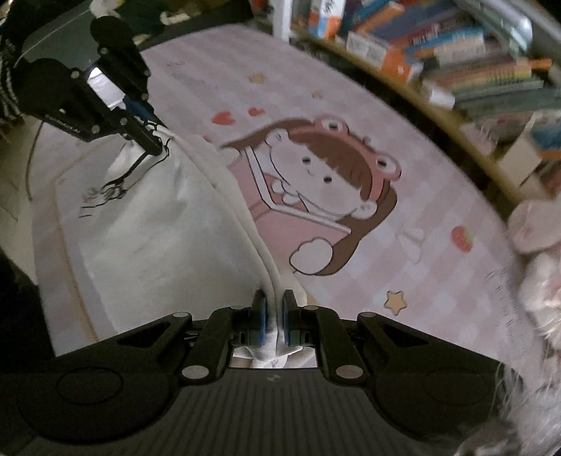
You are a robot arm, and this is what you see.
Input: Farther one, the point at column 352, row 259 or the point at column 204, row 102?
A) the point at column 352, row 259
B) the point at column 204, row 102
Output: B
Input: Which is closer to the camera if you compare the point at column 64, row 249 and the point at column 160, row 261?
A) the point at column 64, row 249
B) the point at column 160, row 261
Output: B
Input: Give me the range from the camera to the point at column 279, row 259.
A) 498 mm
B) 1002 mm
C) 247 mm
Output: C
Input: Q: distance between the point at column 279, row 259 and the point at column 160, row 261?
A) 110 mm
B) 54 mm
C) 221 mm
D) 27 mm
Output: A
Input: Estimate how far the point at column 337, row 21 lies from the point at column 204, row 102 in the physical scene.
A) 334 mm
B) 947 mm
C) 473 mm
D) 670 mm
Output: A
Input: Out of the point at column 337, row 21 and the point at column 423, row 218, which one is the farther away?
A) the point at column 337, row 21
B) the point at column 423, row 218
Output: A
Input: How far is it from the point at column 64, row 249 over to the point at column 423, row 218?
A) 220 mm
B) 432 mm
Output: B
